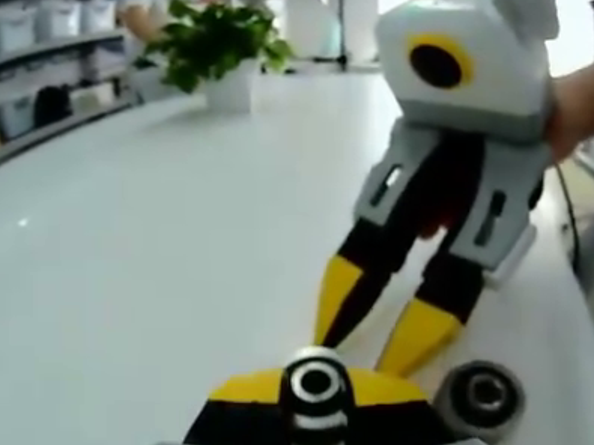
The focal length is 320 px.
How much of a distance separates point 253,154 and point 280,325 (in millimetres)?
309

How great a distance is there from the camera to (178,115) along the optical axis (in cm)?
79.0

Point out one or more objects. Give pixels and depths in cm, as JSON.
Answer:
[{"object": "wheel", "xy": [315, 384], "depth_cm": 12.2}]

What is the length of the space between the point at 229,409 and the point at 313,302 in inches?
4.59

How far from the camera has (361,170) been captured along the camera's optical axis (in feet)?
1.206

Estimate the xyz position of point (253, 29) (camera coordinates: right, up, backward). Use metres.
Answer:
(-0.098, 0.420, -0.603)

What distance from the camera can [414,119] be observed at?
0.152 metres

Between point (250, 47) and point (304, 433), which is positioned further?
point (250, 47)

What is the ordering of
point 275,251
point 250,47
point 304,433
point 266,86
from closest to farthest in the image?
point 304,433
point 275,251
point 250,47
point 266,86

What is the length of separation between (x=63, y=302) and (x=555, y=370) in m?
0.321

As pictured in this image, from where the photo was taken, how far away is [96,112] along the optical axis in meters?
1.889

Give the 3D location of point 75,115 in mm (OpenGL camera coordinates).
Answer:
(-1515, 725, -1717)

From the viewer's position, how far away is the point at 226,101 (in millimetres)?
716

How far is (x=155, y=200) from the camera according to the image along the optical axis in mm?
324

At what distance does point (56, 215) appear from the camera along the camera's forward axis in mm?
311

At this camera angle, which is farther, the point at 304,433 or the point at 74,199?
the point at 74,199

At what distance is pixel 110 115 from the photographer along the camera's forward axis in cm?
220.6

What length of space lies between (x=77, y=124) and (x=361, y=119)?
2322 mm
